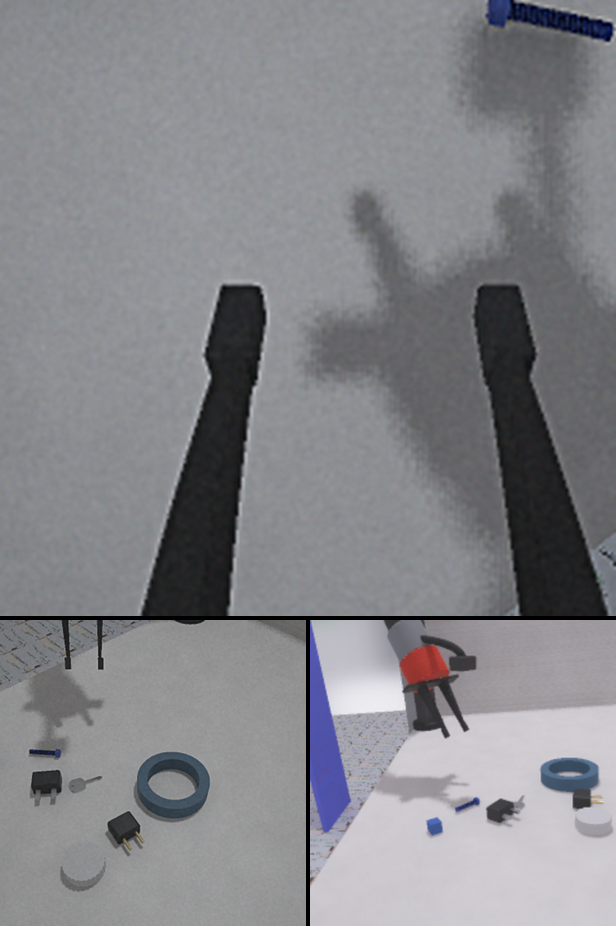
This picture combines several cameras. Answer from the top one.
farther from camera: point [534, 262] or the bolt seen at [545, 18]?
Point [534, 262].

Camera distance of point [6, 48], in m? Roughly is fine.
0.21 m.

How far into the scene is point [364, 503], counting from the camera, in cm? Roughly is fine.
24 cm.

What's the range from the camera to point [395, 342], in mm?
224 mm.

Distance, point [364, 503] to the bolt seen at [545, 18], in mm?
202 mm.

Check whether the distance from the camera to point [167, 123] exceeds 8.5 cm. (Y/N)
Y.

